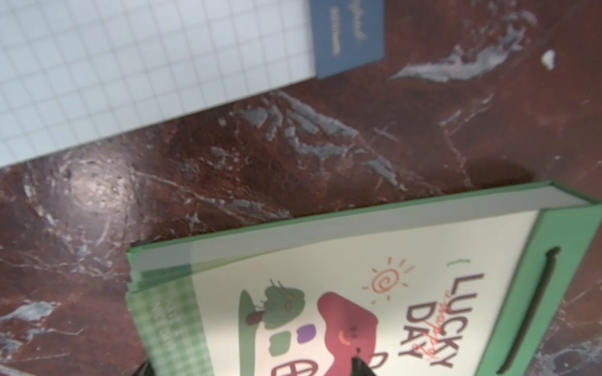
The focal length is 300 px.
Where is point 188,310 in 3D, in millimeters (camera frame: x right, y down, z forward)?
(-35, 35, 84)

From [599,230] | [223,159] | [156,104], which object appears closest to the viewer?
[156,104]

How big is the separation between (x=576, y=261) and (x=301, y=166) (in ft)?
0.32

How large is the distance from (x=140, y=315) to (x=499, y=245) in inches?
4.51

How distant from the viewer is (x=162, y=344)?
85 mm

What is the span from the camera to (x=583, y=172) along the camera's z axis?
0.13 meters

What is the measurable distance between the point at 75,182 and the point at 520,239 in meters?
0.14

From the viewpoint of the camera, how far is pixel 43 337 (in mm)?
92

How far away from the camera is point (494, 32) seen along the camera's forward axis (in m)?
0.09

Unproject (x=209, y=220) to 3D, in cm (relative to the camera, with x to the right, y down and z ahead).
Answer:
(-3.0, 1.0, 9.2)

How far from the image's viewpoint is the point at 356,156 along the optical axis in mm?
98

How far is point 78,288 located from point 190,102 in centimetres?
7.6

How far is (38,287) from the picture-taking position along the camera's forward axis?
8.5cm

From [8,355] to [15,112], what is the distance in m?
0.10

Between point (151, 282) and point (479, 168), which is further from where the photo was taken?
point (479, 168)

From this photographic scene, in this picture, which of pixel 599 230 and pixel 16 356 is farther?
pixel 599 230

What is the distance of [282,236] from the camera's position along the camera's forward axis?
9.2 centimetres

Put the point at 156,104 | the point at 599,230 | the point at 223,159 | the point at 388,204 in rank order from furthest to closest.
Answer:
the point at 599,230 → the point at 388,204 → the point at 223,159 → the point at 156,104

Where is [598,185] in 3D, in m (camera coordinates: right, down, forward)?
(0.109, 0.000, 0.131)

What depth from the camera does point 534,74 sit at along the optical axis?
0.339 ft

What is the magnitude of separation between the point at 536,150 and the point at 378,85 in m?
0.06

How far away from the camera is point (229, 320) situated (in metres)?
0.09

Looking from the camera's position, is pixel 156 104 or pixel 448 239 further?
pixel 448 239
